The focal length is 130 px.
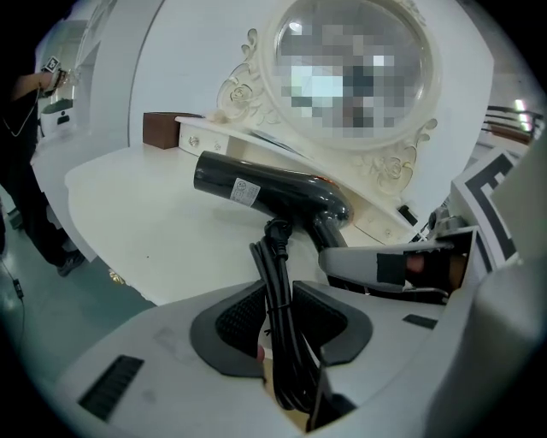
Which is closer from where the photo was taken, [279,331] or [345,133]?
[279,331]

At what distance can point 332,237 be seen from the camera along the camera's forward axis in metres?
0.137

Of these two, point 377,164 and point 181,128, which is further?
point 377,164

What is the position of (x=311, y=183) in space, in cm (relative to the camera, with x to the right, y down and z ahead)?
(4.2, -4.2, 14.4)

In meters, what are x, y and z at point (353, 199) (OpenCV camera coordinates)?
(0.196, -0.051, 0.295)

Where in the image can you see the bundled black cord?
[275,274]

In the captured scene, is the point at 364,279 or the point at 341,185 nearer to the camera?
the point at 364,279

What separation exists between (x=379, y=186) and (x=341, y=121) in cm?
22.2

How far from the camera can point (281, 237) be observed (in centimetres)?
13.5

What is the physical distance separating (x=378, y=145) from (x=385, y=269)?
0.372 m

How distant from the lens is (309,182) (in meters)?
0.144

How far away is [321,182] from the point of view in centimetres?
14.8

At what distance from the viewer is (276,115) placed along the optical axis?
0.983 feet

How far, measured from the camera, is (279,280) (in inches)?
4.28

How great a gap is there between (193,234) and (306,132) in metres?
0.351

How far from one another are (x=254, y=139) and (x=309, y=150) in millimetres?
160

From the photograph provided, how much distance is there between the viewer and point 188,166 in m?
0.240

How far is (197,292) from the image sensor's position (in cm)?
9.4
